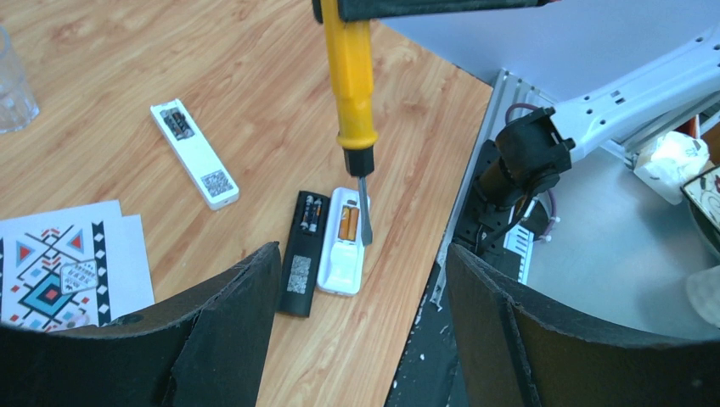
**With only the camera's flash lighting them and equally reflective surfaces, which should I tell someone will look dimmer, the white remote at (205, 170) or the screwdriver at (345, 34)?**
the white remote

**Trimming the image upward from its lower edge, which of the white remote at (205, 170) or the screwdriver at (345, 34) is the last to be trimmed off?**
the screwdriver

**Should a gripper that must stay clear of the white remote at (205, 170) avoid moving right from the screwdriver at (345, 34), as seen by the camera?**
no

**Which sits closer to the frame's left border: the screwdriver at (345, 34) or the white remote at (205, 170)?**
the white remote

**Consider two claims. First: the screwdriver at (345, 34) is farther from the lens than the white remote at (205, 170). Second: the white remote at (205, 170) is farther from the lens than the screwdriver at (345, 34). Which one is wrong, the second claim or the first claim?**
the first claim

